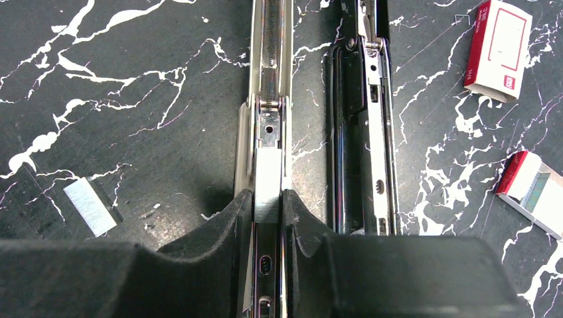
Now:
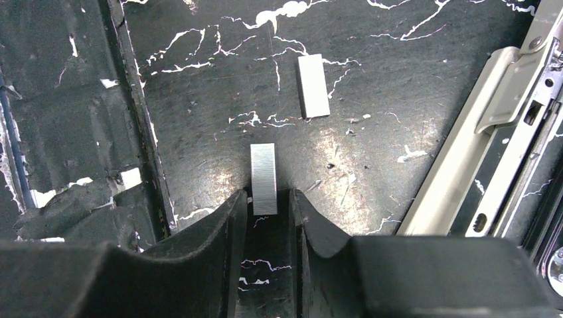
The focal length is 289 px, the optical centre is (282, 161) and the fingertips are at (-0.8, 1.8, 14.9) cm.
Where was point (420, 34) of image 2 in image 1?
[172, 116]
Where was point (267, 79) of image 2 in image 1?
[47, 216]
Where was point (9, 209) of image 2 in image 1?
out of view
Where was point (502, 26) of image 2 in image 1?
[238, 82]
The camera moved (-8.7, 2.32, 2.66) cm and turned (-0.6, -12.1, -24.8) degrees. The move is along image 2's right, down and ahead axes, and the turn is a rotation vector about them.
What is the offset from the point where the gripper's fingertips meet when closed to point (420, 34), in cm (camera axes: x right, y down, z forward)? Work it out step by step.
Same point in image 1: (172, 116)
Lens distortion: small
With the camera's turn undone = (172, 116) rotated by (0.6, 12.1, 24.8) degrees = (263, 88)
Disparity in x = 263 - 420 = -157 px
Pixels from centre = 263 - 282 = -19 px
Depth = (focal length * move right - pixels from centre * move ahead) / disparity = (289 * (-8.7) - (-19) * 2.66) / (-157) = (-2514.3 - (-50.54)) / (-157) = -2463.76 / (-157) = 15.7 cm
Right of the camera = (x - centre x) * depth / focal length = (420 - 282) * 15.7 / 289 = 7.5 cm
Down from the camera = (y - centre y) * depth / focal length = (34 - 161) * 15.7 / 289 = -6.9 cm
From the fingertips = (right, down, depth) - fingertips = (7.5, -6.9, 15.7) - (-0.8, 1.8, 14.9) = (8.3, -8.7, 0.8) cm
Between the fingers? no
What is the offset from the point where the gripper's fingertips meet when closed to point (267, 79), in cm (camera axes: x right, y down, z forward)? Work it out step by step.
Same point in image 1: (47, 216)
Lens distortion: small
With the camera's turn undone = (47, 216) rotated by (0.6, 12.1, 24.8) degrees = (133, 128)
Disparity in x = 133 - 267 = -134 px
Pixels from centre = 133 - 282 = -149 px
Depth = (focal length * move right - pixels from centre * move ahead) / disparity = (289 * (-8.7) - (-149) * 2.66) / (-134) = (-2514.3 - (-396.34)) / (-134) = -2117.96 / (-134) = 15.8 cm
Right of the camera = (x - centre x) * depth / focal length = (267 - 282) * 15.8 / 289 = -0.8 cm
Down from the camera = (y - centre y) * depth / focal length = (79 - 161) * 15.8 / 289 = -4.5 cm
From the fingertips = (right, down, depth) - fingertips = (-0.8, -4.5, 15.8) - (-0.8, 1.8, 14.9) = (0.0, -6.3, 0.9) cm
Between the fingers? no
